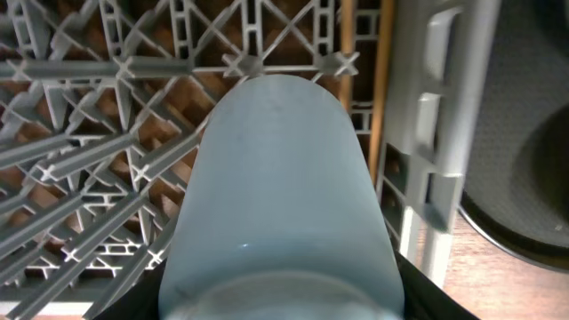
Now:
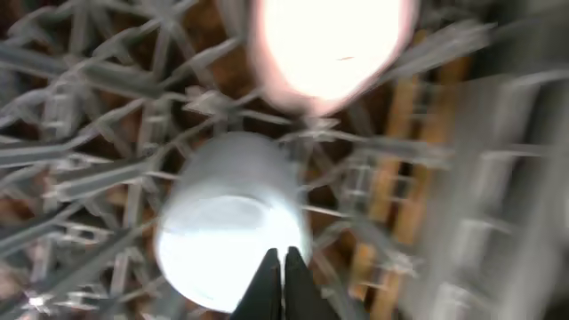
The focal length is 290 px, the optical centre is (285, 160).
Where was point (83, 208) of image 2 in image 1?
[84, 122]
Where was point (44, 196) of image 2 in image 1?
[48, 118]
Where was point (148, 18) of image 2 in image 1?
out of view
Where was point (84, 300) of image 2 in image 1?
[113, 200]
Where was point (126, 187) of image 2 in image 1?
[113, 93]
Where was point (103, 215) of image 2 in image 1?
[100, 122]
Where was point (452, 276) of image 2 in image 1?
[423, 86]
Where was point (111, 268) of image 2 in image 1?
[126, 171]
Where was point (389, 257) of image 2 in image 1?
[337, 63]
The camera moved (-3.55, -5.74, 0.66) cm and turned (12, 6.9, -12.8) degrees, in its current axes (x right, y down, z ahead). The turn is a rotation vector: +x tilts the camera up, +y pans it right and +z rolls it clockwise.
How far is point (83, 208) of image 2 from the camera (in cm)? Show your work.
Same point in image 1: (84, 122)
Lens distortion: small
Corrected for the turn = (84, 122) rotated by (-12, -6.9, 12.8) degrees = (41, 131)
Shift in y = 131 - 208 = -77 px
Pixels from centre = 131 - 160 = -29 px
Depth = (focal length * move down - pixels from centre * move ahead) / shift = (290 * (-5.74) - (-29) * 0.66) / (-77) = (-1664.6 - (-19.14)) / (-77) = -1645.46 / (-77) = 21.4 cm
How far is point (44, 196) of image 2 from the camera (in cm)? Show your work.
Same point in image 1: (48, 118)
Lens distortion: small
Corrected for the turn = (48, 118) rotated by (-12, -6.9, 12.8) degrees = (2, 118)
Shift in y = 118 - 196 = -78 px
Pixels from centre = 118 - 160 = -42 px
Depth = (focal length * move down - pixels from centre * move ahead) / shift = (290 * (-5.74) - (-42) * 0.66) / (-78) = (-1664.6 - (-27.72)) / (-78) = -1636.88 / (-78) = 21.0 cm
